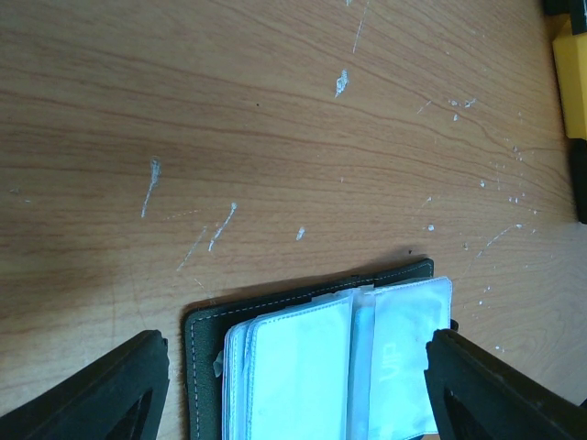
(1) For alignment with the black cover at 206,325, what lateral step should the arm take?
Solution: Should be 3.3 centimeters left.
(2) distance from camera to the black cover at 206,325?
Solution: Somewhere near 13.2 centimeters.
